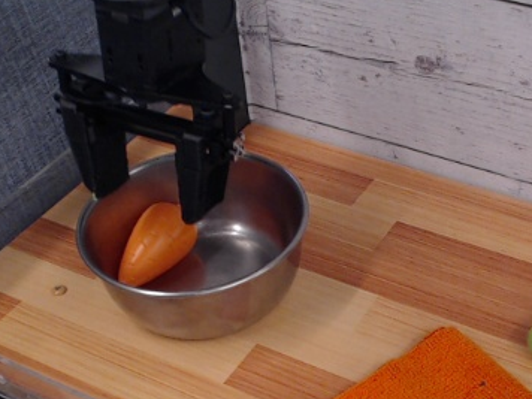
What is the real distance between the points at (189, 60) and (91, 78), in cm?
4.6
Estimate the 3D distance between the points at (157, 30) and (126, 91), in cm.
3.3
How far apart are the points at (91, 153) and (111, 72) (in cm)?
4.9
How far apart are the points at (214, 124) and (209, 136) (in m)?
0.006
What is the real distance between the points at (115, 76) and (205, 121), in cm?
4.5
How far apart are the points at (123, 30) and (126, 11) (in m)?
0.010
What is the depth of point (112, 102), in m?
0.442
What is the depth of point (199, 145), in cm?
41.4
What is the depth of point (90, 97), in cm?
44.1
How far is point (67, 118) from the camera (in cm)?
43.7
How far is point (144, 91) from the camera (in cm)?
41.3
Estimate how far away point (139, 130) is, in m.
0.436
